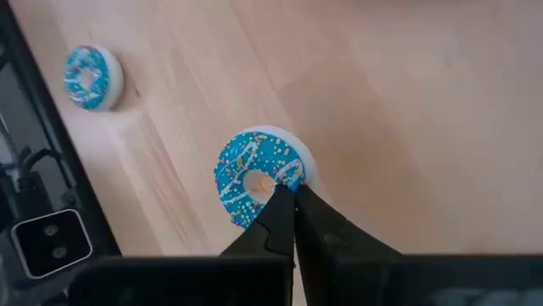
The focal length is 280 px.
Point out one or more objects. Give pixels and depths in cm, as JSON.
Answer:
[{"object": "blue-sprinkled donut", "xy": [254, 173], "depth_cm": 11.5}]

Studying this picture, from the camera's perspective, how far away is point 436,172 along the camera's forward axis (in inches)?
5.36

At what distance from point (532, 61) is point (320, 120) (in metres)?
0.095

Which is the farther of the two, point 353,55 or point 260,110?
point 260,110

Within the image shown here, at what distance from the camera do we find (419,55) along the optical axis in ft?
0.439

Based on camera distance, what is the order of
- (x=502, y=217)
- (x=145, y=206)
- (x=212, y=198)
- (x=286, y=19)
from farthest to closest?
(x=145, y=206) → (x=212, y=198) → (x=286, y=19) → (x=502, y=217)

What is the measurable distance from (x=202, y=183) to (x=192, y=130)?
0.038 meters

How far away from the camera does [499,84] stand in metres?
0.123

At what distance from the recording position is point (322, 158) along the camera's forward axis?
15.8cm

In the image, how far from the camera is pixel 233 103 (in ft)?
0.579

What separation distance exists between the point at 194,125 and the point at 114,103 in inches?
2.87

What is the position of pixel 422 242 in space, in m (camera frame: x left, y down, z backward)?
(-0.080, 0.046, -0.142)

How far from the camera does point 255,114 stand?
0.171 meters

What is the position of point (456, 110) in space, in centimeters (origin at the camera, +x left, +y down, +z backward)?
(-8.9, -2.1, -13.0)

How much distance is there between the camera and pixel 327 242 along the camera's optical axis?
0.062 meters

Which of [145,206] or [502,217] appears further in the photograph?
[145,206]

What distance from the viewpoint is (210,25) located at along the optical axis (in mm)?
177

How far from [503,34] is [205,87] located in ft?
0.524
